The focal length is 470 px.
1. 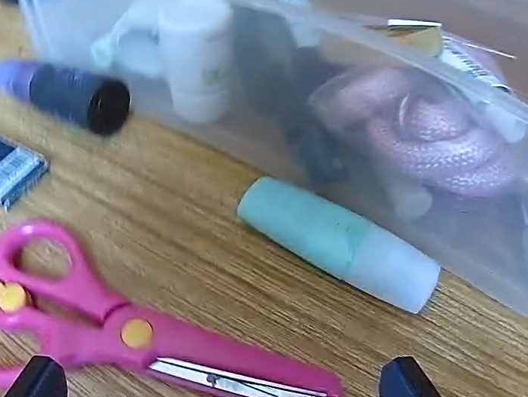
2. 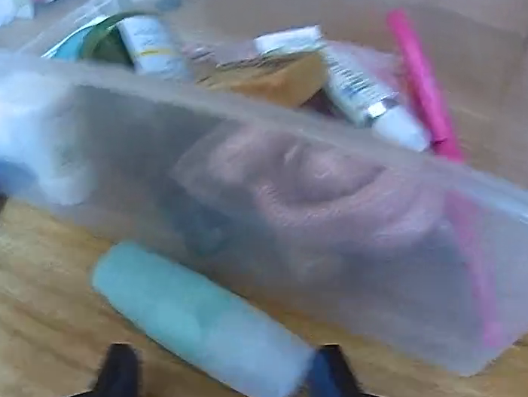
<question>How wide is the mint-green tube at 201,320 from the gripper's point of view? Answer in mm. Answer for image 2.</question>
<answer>23 mm</answer>
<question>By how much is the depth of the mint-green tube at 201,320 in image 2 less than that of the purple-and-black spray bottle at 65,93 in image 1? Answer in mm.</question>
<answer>57 mm</answer>
